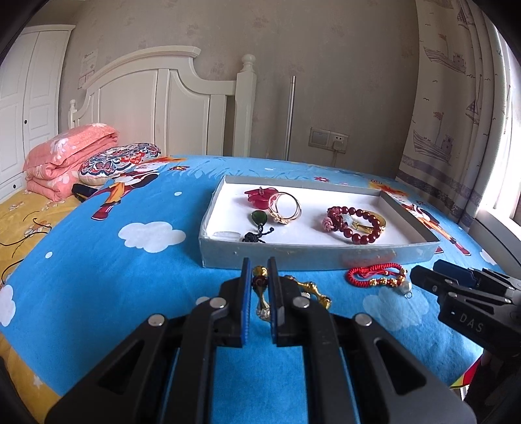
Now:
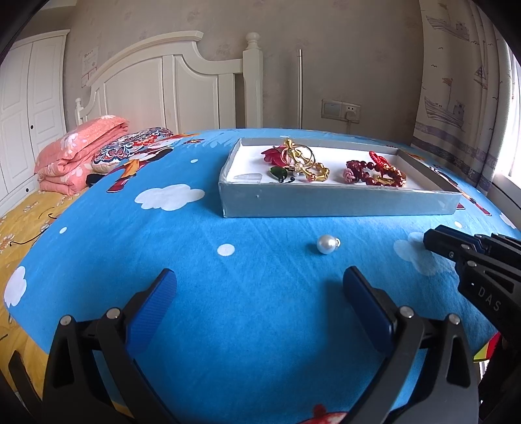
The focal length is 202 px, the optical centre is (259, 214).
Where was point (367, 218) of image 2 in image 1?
[340, 271]
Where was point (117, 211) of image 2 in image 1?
[101, 244]
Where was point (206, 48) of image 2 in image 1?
[201, 66]
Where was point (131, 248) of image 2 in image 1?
[116, 289]
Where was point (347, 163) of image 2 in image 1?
[328, 210]
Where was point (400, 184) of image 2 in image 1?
[377, 234]
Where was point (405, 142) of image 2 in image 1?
[390, 175]
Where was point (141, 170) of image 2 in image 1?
[126, 197]
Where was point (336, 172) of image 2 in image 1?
[316, 216]
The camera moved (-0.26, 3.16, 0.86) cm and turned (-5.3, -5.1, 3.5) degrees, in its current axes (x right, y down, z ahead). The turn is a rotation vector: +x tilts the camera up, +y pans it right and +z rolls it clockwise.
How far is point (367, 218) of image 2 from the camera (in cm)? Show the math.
Same point in image 1: (340, 271)
Lens distortion: too large to triangulate
Depth by eye ≈ 17.2 cm
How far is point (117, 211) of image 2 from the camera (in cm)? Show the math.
Same point in image 1: (101, 244)
Lens distortion: too large to triangulate
Depth by eye ≈ 18.9 cm
